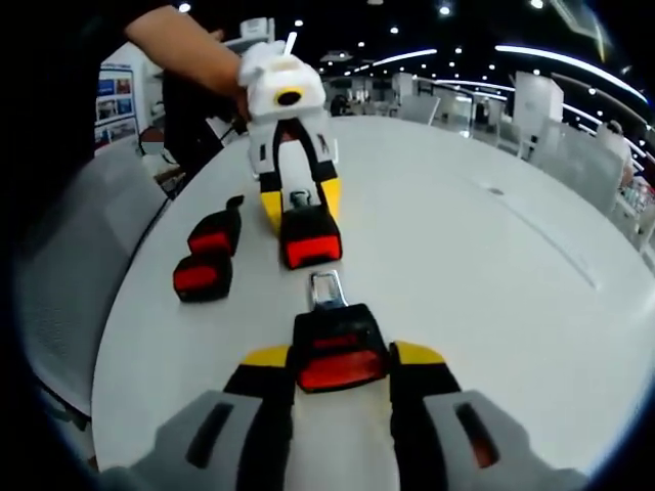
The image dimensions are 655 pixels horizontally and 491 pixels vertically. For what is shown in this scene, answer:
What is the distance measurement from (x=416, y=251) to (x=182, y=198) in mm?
445

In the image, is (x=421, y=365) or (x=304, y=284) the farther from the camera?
(x=304, y=284)

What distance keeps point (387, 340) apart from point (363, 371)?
0.039m

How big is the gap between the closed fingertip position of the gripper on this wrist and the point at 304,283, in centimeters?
6.6

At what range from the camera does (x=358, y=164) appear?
1.342 feet

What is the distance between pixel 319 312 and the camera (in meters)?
0.126

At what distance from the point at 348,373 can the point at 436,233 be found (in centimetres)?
17.9

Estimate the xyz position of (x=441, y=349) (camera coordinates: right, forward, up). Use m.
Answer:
(0.070, 0.120, -0.065)

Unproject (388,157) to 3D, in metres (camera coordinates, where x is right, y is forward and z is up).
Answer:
(0.122, 0.454, 0.215)

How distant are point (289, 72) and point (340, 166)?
27.9 cm

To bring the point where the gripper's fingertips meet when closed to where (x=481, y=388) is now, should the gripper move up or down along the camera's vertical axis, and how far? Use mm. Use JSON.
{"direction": "down", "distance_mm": 25}

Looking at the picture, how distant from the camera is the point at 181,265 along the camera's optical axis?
151mm

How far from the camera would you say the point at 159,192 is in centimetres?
33.7

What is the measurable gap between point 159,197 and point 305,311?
0.424 metres

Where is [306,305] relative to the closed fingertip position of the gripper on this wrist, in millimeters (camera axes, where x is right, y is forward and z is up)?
(-25, 31, 21)

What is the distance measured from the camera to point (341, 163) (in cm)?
41.9

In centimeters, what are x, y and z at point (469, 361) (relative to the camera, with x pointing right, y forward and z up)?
(8.8, 10.9, -7.3)

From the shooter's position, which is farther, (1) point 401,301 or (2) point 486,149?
(2) point 486,149

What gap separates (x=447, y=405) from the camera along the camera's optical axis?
4.8 cm

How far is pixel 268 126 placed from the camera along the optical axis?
179mm

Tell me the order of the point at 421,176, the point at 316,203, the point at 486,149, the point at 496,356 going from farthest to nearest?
the point at 486,149 > the point at 421,176 > the point at 316,203 > the point at 496,356

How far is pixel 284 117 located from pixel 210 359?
0.210m

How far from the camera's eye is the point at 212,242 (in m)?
0.184

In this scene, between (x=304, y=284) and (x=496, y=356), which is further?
(x=304, y=284)

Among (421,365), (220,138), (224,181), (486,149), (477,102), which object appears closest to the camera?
(421,365)

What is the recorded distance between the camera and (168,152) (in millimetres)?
1105

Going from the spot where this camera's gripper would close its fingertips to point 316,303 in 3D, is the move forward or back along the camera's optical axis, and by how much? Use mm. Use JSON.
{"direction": "forward", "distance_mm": 26}
